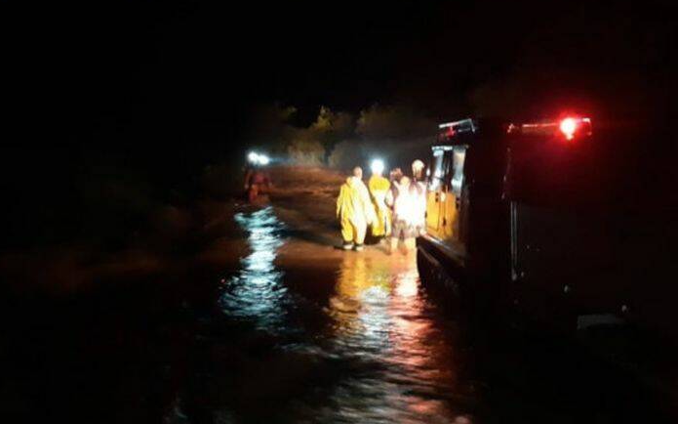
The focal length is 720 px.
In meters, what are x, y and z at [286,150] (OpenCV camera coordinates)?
(-4.07, -4.71, 55.53)

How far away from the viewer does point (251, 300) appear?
9963 millimetres

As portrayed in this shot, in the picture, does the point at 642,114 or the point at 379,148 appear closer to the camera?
the point at 642,114

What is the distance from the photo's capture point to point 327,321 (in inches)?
342

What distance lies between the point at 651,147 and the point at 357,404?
3.95 metres

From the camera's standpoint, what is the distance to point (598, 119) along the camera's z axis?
298 inches

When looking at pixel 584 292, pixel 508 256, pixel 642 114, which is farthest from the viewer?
pixel 642 114

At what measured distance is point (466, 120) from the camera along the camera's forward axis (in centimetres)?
864

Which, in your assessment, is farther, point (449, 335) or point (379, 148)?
point (379, 148)

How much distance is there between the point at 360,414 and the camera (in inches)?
226

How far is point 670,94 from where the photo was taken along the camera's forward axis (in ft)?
51.0

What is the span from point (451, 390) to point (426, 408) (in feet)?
1.63

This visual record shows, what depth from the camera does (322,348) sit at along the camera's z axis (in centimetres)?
758

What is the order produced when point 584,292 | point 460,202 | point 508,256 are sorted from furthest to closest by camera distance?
point 460,202
point 508,256
point 584,292

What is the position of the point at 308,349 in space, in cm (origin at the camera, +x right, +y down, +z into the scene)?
(-32, 144, 755)

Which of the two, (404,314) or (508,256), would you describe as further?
(404,314)

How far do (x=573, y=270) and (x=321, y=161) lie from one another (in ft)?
157

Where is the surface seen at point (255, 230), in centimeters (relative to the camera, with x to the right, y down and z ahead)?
(-214, 46, 1833)

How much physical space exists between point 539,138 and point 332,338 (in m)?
3.07

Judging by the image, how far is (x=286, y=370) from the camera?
6.84m

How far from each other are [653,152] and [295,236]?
10527 millimetres

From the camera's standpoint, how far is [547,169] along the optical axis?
7009 millimetres

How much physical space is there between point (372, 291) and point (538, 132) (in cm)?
405
